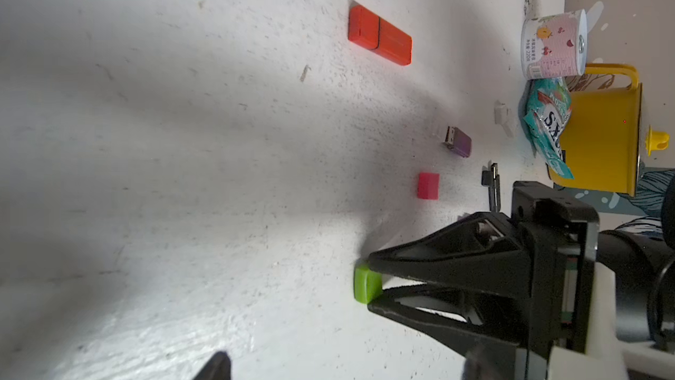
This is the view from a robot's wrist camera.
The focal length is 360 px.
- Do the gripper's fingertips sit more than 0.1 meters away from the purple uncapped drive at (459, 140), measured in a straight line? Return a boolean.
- True
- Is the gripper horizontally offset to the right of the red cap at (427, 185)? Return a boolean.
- False
